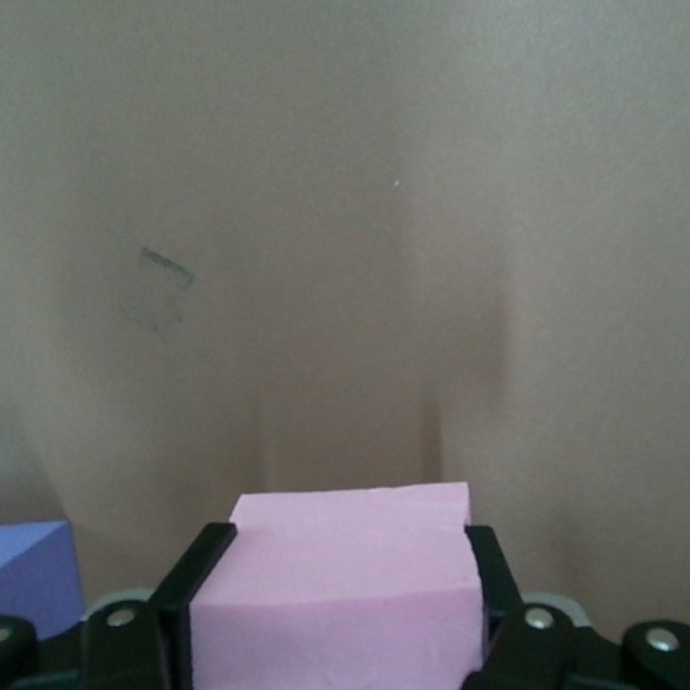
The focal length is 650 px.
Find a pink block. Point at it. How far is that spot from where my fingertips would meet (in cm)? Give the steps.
Where the fingertips would meet: at (348, 580), depth ≈ 16.4 cm
Pink block: at (337, 616), depth ≈ 11.9 cm
Forward = object depth - fingertip depth = 11.9 - 16.4 = -4.5 cm
Right of the fingertips ≈ 0.1 cm
Down from the fingertips ≈ -1.0 cm
Total distance = √(forward² + right² + down²) = √((-4.5)² + 0.1² + (-1.0)²) = 4.6 cm
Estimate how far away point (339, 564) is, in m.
0.132
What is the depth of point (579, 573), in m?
0.213
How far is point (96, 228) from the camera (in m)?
0.216
